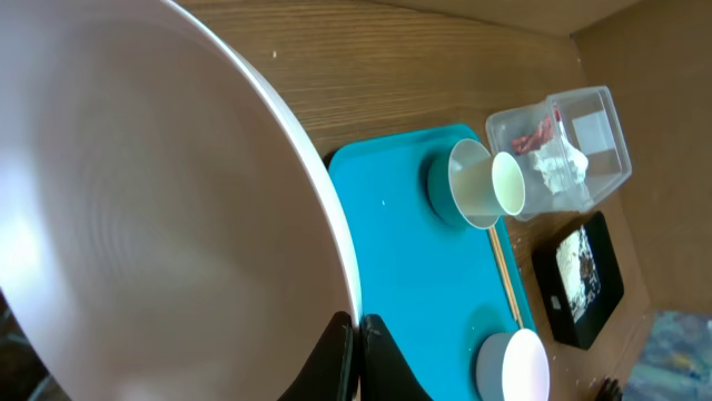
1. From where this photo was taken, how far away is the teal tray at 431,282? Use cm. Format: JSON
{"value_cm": 45.3}
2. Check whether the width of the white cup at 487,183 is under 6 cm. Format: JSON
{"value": false}
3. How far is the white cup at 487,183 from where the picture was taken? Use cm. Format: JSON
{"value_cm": 41.7}
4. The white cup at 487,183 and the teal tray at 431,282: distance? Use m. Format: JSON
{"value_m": 0.140}
